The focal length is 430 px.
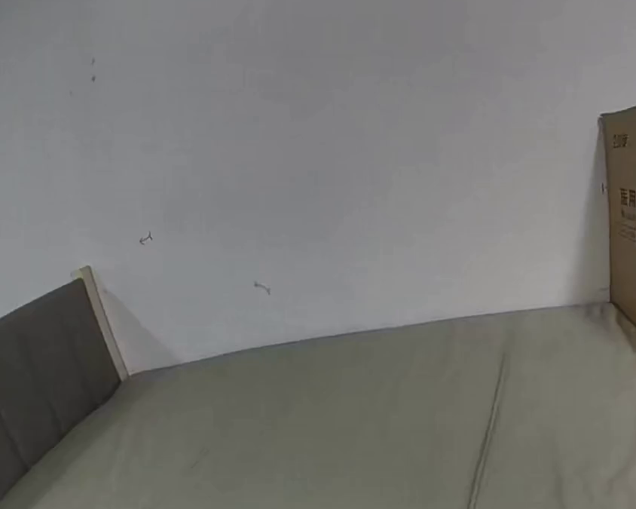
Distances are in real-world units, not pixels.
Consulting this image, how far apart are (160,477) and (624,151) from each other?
45.18 inches

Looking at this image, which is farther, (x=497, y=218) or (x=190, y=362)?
(x=190, y=362)

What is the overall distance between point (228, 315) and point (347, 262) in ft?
1.269

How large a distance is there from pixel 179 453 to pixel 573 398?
710 millimetres

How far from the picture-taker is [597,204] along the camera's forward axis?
3.061ft

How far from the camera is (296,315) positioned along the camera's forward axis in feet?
3.924

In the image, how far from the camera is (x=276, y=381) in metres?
0.942

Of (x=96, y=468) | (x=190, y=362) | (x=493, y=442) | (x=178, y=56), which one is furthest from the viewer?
(x=190, y=362)

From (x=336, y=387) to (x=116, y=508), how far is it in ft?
1.576

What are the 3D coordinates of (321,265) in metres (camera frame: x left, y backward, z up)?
(-0.009, -1.152, -0.029)

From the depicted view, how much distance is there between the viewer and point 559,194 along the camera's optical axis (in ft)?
3.144

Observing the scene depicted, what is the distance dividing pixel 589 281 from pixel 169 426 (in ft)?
3.569

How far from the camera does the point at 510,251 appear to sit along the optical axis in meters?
1.015

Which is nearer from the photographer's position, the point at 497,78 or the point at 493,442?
the point at 493,442

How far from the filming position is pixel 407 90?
1.020 meters

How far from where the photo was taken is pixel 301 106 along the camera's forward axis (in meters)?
1.095

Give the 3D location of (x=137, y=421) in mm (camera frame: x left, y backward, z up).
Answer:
(456, -946, -360)

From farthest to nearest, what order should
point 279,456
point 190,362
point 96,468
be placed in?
point 190,362 > point 96,468 > point 279,456

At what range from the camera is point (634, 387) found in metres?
0.532

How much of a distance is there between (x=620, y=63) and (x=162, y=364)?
1.570m

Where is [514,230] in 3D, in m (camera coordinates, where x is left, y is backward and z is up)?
(-0.481, -1.005, 0.078)

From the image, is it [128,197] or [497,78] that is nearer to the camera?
[497,78]

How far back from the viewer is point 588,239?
0.952m
